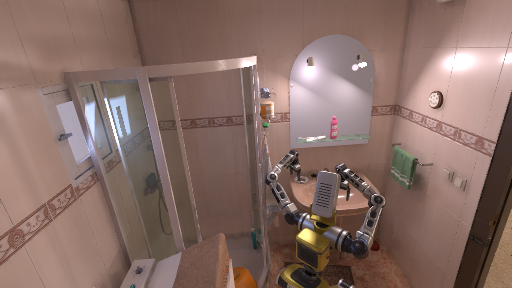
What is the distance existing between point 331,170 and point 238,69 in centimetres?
125.0

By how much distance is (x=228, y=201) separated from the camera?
244.2cm

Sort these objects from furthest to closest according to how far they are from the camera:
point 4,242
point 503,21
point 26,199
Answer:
point 503,21 → point 26,199 → point 4,242

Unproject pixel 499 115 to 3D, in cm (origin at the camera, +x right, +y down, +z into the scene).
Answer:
(121.8, -14.3, 124.4)

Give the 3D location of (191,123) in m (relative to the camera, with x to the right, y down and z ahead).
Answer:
(-0.558, -0.177, 2.152)

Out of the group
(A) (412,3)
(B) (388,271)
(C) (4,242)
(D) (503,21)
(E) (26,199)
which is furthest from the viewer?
(B) (388,271)

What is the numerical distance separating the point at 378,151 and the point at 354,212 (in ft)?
2.414

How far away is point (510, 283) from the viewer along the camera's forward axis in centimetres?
206.8

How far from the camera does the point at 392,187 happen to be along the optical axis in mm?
2296

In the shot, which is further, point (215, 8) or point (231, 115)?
point (231, 115)

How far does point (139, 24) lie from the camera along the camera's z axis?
187.1cm

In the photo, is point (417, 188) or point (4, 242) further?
point (417, 188)

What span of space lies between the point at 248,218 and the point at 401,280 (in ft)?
4.764

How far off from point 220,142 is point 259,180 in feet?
1.815

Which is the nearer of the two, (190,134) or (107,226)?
(107,226)

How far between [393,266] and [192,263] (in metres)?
1.940

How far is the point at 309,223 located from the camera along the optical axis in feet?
4.996

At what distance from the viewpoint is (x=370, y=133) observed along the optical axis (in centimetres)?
221.8

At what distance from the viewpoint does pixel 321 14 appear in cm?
187.1

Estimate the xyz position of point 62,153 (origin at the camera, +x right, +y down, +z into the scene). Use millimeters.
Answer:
(-867, 43, 1114)

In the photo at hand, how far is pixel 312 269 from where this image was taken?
4.750ft

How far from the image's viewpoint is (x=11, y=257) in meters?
0.858

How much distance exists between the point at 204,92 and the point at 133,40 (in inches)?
24.94
